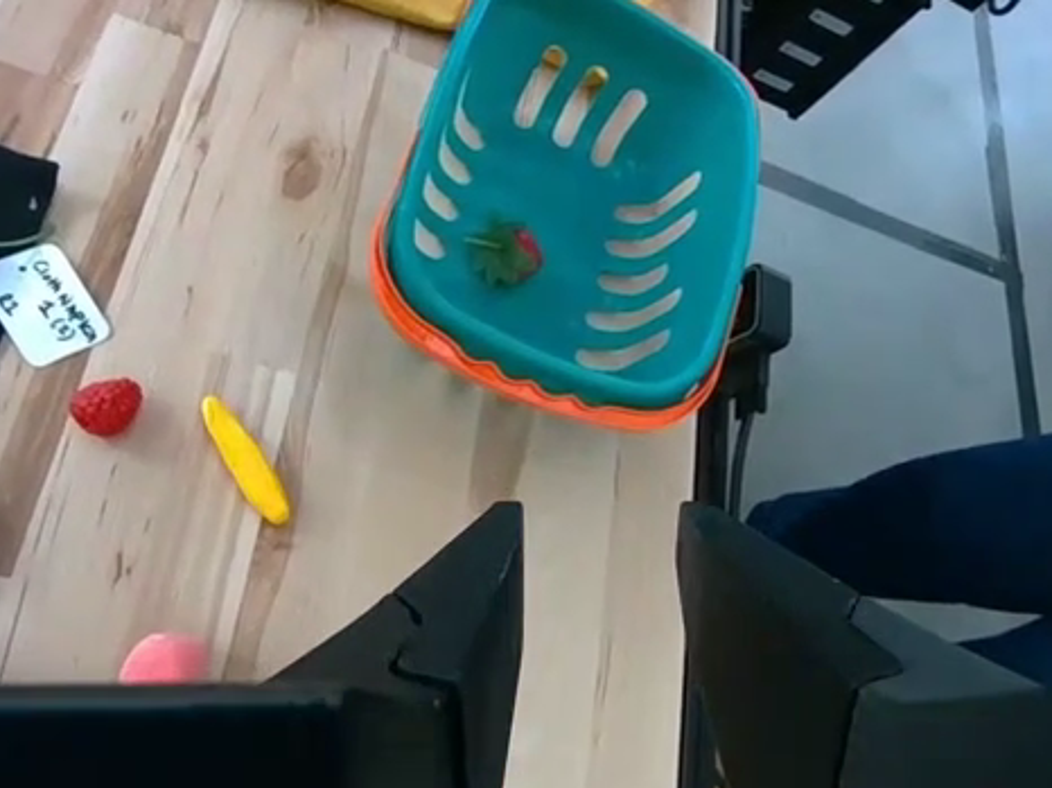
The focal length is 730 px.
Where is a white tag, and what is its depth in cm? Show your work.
Pixel: (41, 299)
Opposite edges: (10, 254), (73, 353)
Apparent size = sqrt((73 - 10)^2 + (353 - 254)^2) = 117 px
True size: about 5.2 cm
Depth = focal length * true size / apparent size = 730 * 5.2 / 117 = 32.4 cm
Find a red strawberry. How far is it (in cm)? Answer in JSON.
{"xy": [104, 407], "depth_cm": 30.7}
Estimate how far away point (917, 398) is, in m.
1.760
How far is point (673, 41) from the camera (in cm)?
39.8
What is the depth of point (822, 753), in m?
0.064
